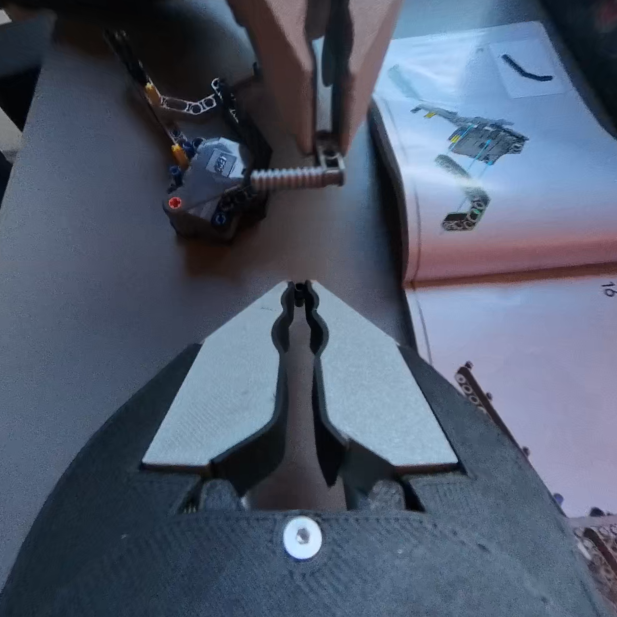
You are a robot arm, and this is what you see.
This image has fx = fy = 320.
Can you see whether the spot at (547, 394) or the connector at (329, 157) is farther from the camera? spot at (547, 394)
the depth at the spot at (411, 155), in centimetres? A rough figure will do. 17
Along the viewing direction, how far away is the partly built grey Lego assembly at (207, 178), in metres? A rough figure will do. 0.16
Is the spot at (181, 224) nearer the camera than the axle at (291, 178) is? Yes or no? No
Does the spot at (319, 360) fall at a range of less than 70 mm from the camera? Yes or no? No
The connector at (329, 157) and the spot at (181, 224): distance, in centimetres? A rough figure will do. 9
